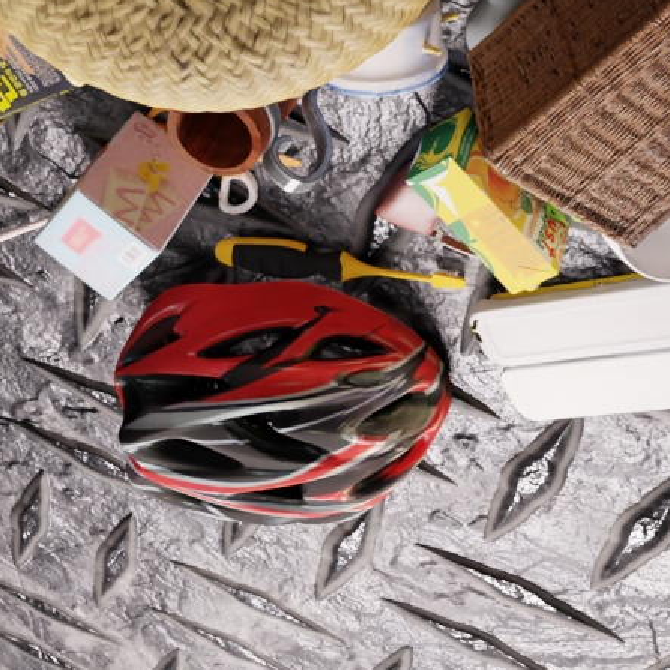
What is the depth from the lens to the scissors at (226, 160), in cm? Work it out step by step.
Edges: (146, 115), (280, 115)
Physical span across the line of sight ≈ 10.1 cm
Apparent span = 280 - 146 = 134 px
Focal length ≈ 1380 px
Distance = focal length · physical span / apparent span = 1380 · 10.1 / 134 = 104.0 cm
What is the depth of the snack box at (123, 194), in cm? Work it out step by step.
Edges: (178, 142), (71, 274)
Physical span across the line of sight ≈ 12.8 cm
Apparent span = √((178 - 71)² + (274 - 142)²) = 170 px
Distance = focal length · physical span / apparent span = 1380 · 12.8 / 170 = 103.9 cm
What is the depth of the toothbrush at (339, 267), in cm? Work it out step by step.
Edges: (212, 253), (460, 275)
Physical span across the line of sight ≈ 19.1 cm
Apparent span = √((460 - 212)² + (275 - 253)²) = 249 px
Distance = focal length · physical span / apparent span = 1380 · 19.1 / 249 = 105.9 cm
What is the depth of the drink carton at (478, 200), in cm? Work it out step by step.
Edges: (425, 130), (555, 277)
Physical span across the line of sight ≈ 13.5 cm
Apparent span = √((555 - 425)² + (277 - 130)²) = 196 px
Distance = focal length · physical span / apparent span = 1380 · 13.5 / 196 = 95.1 cm
